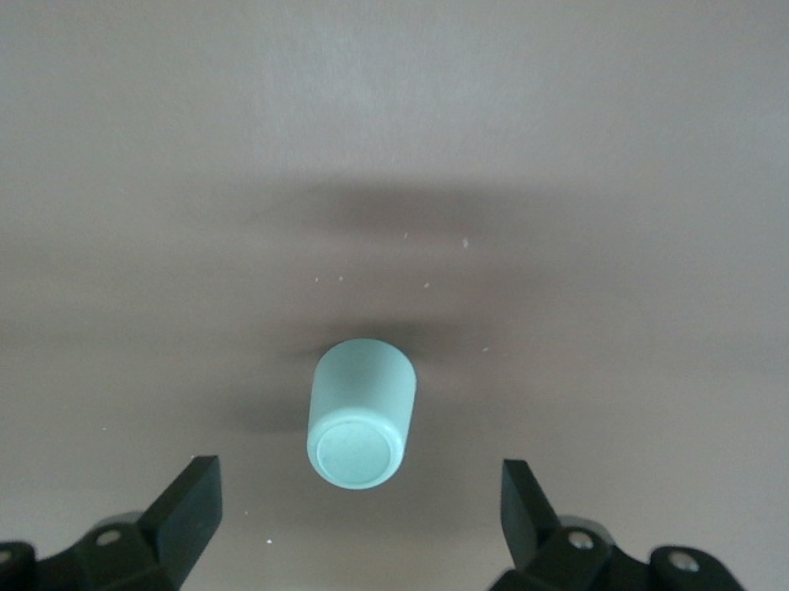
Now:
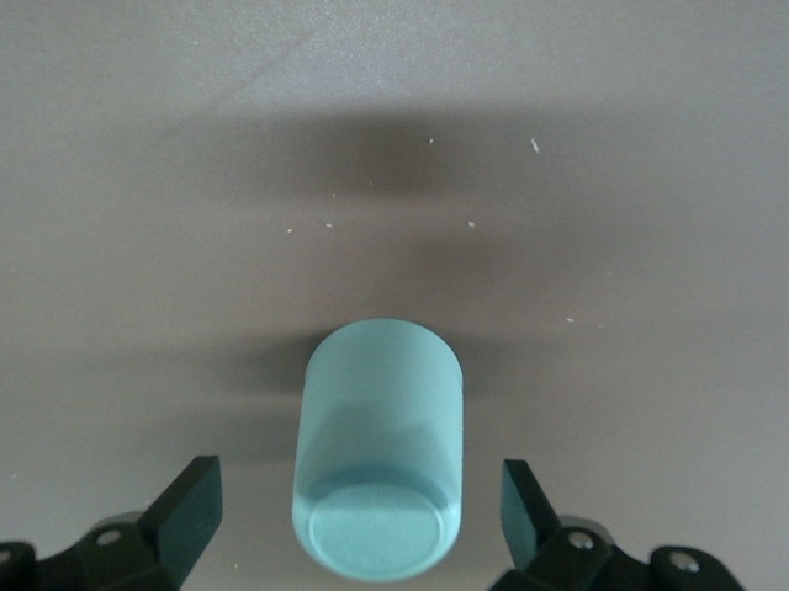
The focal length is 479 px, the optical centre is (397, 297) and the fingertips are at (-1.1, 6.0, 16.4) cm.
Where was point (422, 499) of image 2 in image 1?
[382, 436]
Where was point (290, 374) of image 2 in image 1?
[305, 370]
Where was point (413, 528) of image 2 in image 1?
[376, 454]
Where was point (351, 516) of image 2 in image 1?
[341, 444]
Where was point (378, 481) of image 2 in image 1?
[357, 423]
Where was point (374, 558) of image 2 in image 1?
[352, 472]
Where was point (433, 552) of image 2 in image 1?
[386, 470]
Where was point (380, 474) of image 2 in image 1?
[359, 420]
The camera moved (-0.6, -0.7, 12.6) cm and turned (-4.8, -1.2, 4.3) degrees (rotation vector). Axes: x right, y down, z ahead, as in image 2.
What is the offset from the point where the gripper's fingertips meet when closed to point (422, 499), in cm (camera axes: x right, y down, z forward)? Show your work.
Match in image 1: (382, 436)
Lens distortion: small
Corrected for the turn = (382, 436) rotated by (4.8, 1.2, -4.3) degrees = (401, 394)
Disparity in y = 394 - 499 = -105 px
Pixels from centre = 394 - 297 = 97 px
Depth = (focal length * move down - pixels from centre * move ahead) / disparity = (479 * (-0.7) - 97 * 12.6) / (-105) = (-335.3 - 1222.2) / (-105) = -1557.5 / (-105) = 14.8 cm
Right of the camera = (x - centre x) * depth / focal length = (422 - 397) * 14.8 / 479 = 0.8 cm
Down from the camera = (y - centre y) * depth / focal length = (499 - 297) * 14.8 / 479 = 6.2 cm
From the fingertips = (right, down, depth) - fingertips = (0.8, 6.2, 14.8) - (-1.1, 6.0, 16.4) = (1.9, 0.2, -1.6) cm
Between the fingers? yes
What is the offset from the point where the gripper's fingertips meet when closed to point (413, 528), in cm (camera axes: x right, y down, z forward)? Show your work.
Match in image 1: (376, 454)
Lens distortion: small
Corrected for the turn = (376, 454) rotated by (4.8, 1.2, -4.3) degrees = (396, 411)
Disparity in y = 411 - 528 = -117 px
Pixels from centre = 411 - 297 = 114 px
Depth = (focal length * move down - pixels from centre * move ahead) / disparity = (479 * (-0.7) - 114 * 12.6) / (-117) = (-335.3 - 1436.4) / (-117) = -1771.7 / (-117) = 15.1 cm
Right of the camera = (x - centre x) * depth / focal length = (413 - 397) * 15.1 / 479 = 0.5 cm
Down from the camera = (y - centre y) * depth / focal length = (528 - 297) * 15.1 / 479 = 7.3 cm
From the fingertips = (right, down, depth) - fingertips = (0.5, 7.3, 15.1) - (-1.1, 6.0, 16.4) = (1.6, 1.3, -1.3) cm
Between the fingers? maybe
